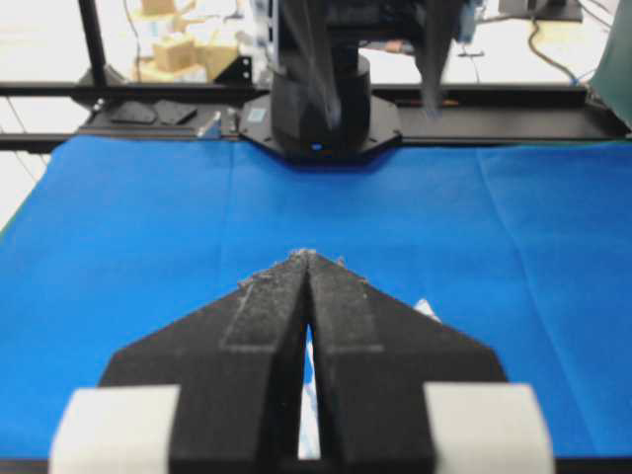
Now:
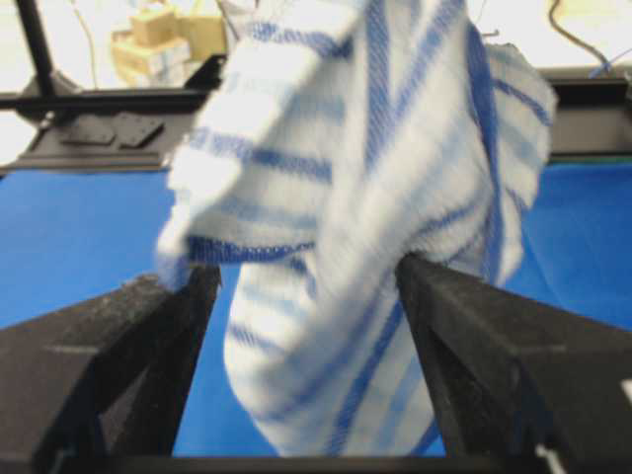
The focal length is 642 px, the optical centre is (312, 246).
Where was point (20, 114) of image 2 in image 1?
[75, 100]
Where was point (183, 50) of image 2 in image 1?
[199, 76]
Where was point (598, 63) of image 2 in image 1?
[568, 79]
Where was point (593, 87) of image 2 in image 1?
[559, 92]
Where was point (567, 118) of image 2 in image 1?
[537, 115]
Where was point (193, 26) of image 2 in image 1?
[209, 55]
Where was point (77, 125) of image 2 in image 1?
[124, 109]
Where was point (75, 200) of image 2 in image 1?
[127, 160]
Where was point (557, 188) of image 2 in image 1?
[521, 163]
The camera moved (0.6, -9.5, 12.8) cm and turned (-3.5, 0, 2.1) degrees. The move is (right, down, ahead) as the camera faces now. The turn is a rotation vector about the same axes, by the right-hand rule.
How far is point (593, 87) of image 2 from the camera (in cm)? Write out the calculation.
Match in image 1: (559, 92)
Lens distortion: small
Corrected for the turn = (559, 92) rotated by (3.5, 0, -2.1) degrees = (557, 41)
Disparity in y = 41 - 87 = -46 px
Pixels from centre = 41 - 246 = -205 px
Depth = (focal length * move down - pixels from centre * move ahead) / disparity = (642 * (-9.5) - (-205) * 12.8) / (-46) = (-6099 - (-2624)) / (-46) = -3475 / (-46) = 75.5 cm
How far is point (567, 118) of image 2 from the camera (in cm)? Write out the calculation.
Match in image 1: (537, 115)
Lens distortion: small
Corrected for the turn = (537, 115) rotated by (3.5, 0, -2.1) degrees = (535, 65)
Disparity in y = 65 - 118 = -53 px
Pixels from centre = 65 - 246 = -181 px
Depth = (focal length * move down - pixels from centre * move ahead) / disparity = (642 * (-9.5) - (-181) * 12.8) / (-53) = (-6099 - (-2316.8)) / (-53) = -3782.2 / (-53) = 71.4 cm
